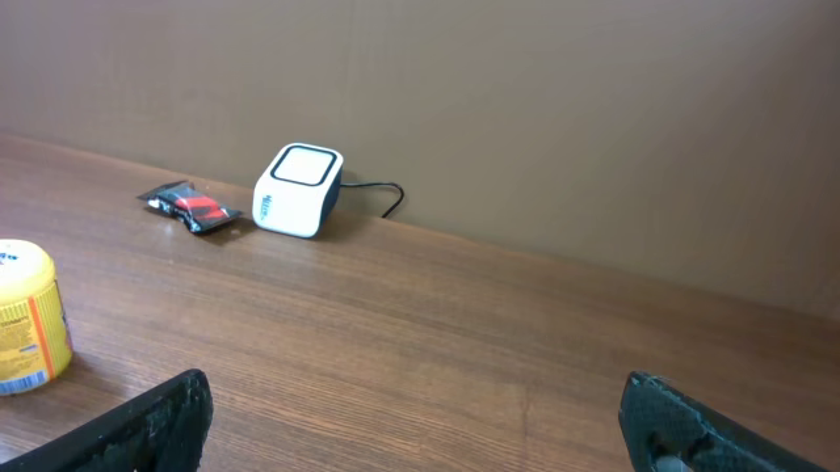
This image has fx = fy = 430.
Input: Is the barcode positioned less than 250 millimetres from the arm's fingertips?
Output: No
